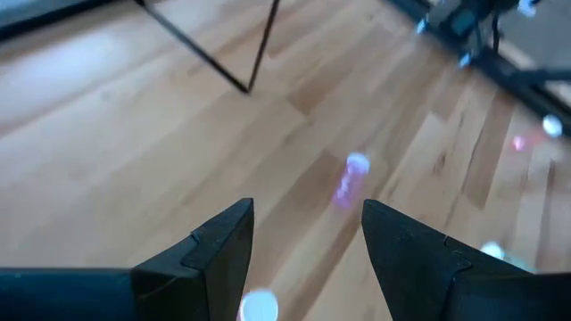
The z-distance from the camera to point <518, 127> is 51.5 cm.
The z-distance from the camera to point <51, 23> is 32.1 cm.
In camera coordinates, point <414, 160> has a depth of 39.5 cm.
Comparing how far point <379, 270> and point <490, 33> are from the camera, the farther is point <490, 33>.
